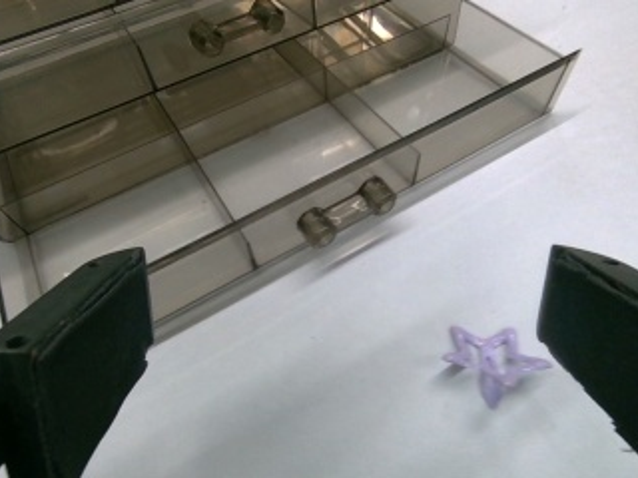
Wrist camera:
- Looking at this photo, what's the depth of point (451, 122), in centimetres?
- 15.6 centimetres.
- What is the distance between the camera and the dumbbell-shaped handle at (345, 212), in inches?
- 5.9 inches.
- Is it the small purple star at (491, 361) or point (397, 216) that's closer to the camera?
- The small purple star at (491, 361).
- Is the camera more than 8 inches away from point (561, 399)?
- No.
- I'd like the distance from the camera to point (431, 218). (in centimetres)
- 16.9 centimetres.
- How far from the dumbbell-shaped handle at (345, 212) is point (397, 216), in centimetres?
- 2.9 centimetres.
